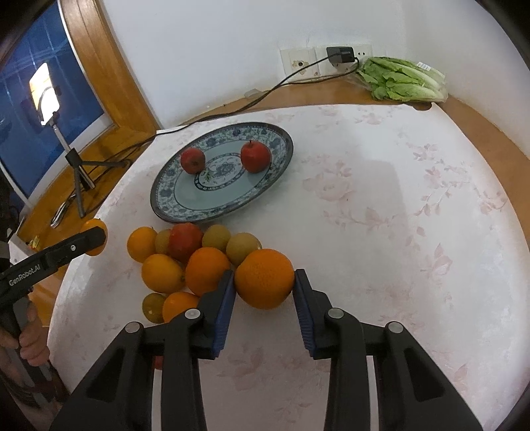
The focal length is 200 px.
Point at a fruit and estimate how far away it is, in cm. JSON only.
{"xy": [264, 280], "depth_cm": 10.2}
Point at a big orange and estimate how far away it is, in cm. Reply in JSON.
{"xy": [207, 265], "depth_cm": 12.4}
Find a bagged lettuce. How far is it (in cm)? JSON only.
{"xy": [400, 80], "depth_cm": 25.1}
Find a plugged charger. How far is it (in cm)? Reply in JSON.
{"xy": [339, 54], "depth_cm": 31.3}
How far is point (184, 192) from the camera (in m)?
0.222
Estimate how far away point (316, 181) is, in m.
0.188
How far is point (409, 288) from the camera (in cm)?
10.8
